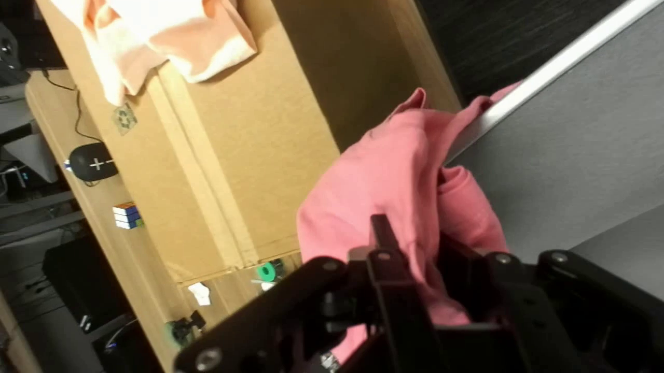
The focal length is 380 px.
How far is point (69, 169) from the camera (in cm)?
99.0
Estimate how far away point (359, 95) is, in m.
0.384
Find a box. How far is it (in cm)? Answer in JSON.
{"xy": [226, 143], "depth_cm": 39.9}
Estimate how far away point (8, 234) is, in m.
2.526
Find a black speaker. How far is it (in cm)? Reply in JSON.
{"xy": [74, 267], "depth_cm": 223.6}
